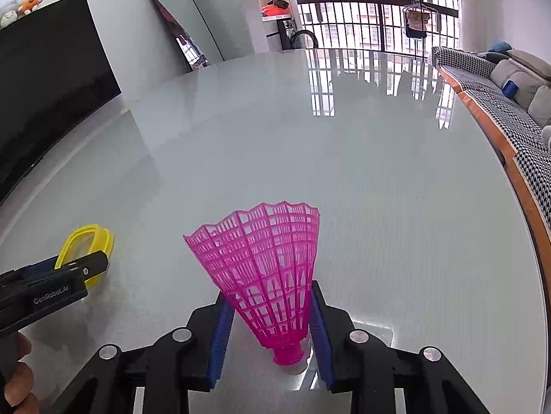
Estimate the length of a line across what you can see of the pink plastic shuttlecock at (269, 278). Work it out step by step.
Actual size ≈ 4.4 cm
Edges: (232, 305), (317, 244)
Apparent size = √((317 − 232)² + (305 − 244)²) = 105 px
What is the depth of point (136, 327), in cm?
15.0
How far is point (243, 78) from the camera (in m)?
0.51
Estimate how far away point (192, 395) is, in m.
0.12
